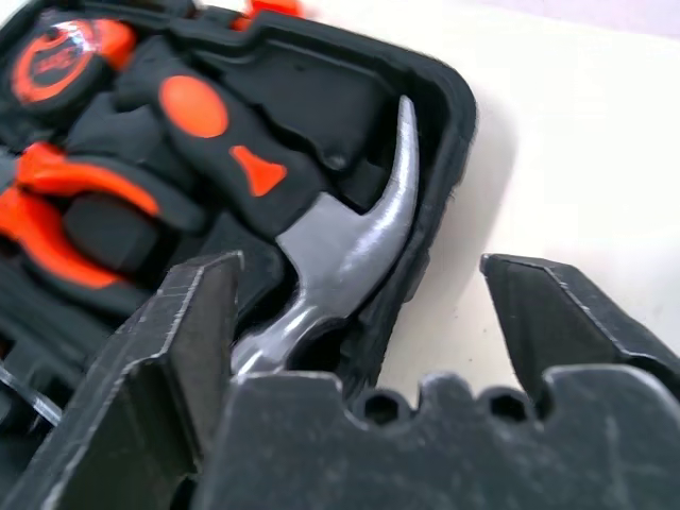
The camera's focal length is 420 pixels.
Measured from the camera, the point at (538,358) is 8.3cm away.
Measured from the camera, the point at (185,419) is 6.6cm away.
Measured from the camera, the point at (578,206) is 14.7cm away.
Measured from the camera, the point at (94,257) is 16.0cm away.
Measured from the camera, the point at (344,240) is 13.6cm away.
